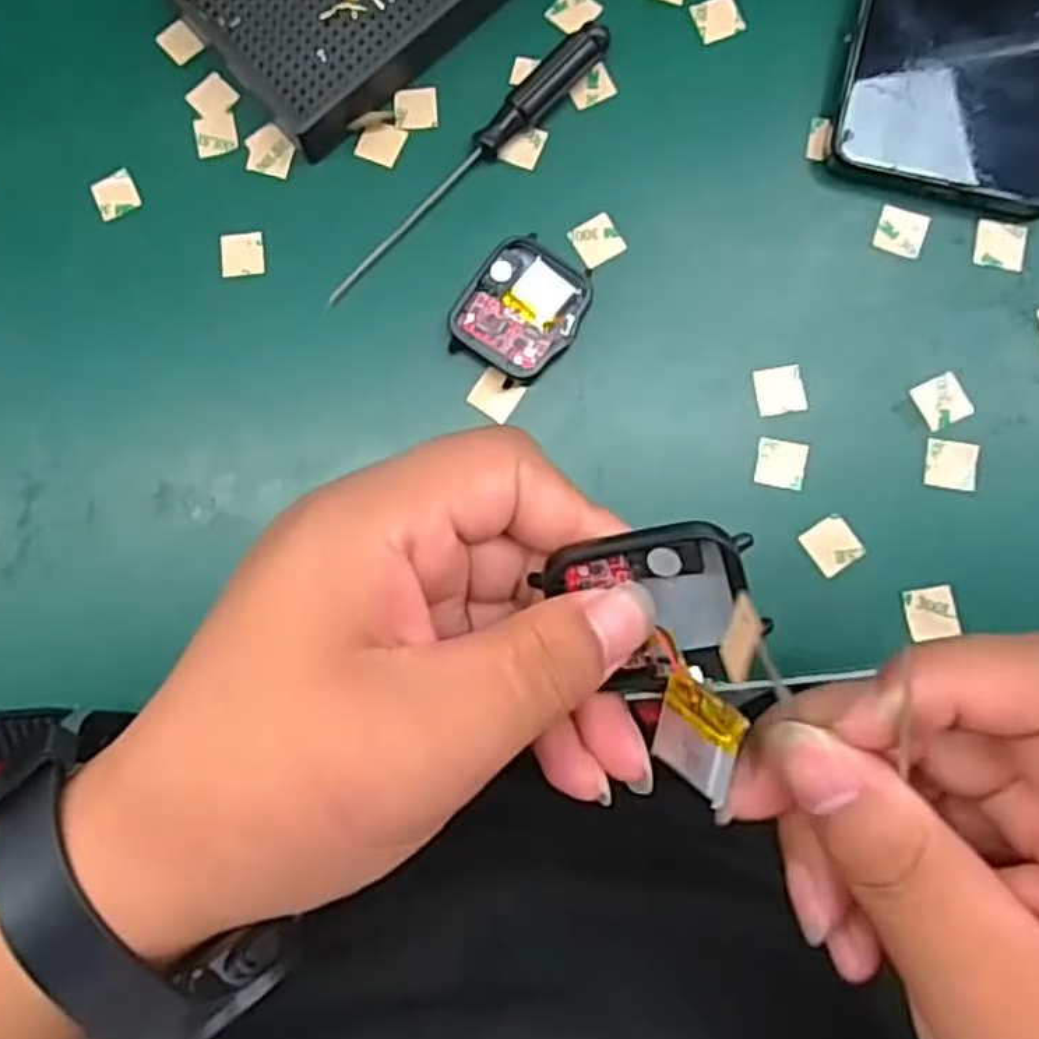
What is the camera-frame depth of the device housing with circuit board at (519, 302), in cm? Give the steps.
Edge pixels: (559, 258), (486, 364)
Real span across the view ≈ 4.4 cm
Apparent span = √((559 - 486)² + (364 - 258)²) = 129 px
Focal length ≈ 860 px
Distance from the camera = focal length · real span / apparent span = 860 · 4.4 / 129 = 29.3 cm
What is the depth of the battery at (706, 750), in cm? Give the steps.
Edge pixels: (673, 672), (718, 811)
Real span across the view ≈ 3.2 cm
Apparent span = √((718 - 673)² + (811 - 672)²) = 146 px
Distance from the camera = focal length · real span / apparent span = 860 · 3.2 / 146 = 18.8 cm
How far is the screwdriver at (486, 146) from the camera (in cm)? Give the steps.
Edge pixels: (328, 305), (605, 27)
Real span across the view ≈ 13.8 cm
Apparent span = √((605 - 328)² + (305 - 27)²) = 392 px
Distance from the camera = focal length · real span / apparent span = 860 · 13.8 / 392 = 30.3 cm
